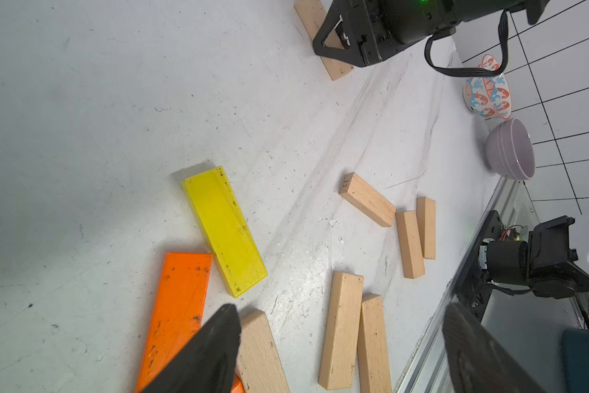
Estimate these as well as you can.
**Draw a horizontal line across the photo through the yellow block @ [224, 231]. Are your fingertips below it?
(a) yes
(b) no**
a

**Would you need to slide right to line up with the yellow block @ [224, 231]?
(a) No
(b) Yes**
a

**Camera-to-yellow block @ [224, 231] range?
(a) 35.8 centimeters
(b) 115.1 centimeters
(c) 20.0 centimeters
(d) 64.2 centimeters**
c

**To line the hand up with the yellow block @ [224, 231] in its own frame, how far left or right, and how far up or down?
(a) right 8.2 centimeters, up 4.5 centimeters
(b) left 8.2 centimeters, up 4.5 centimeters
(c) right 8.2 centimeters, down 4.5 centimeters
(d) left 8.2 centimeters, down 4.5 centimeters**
d

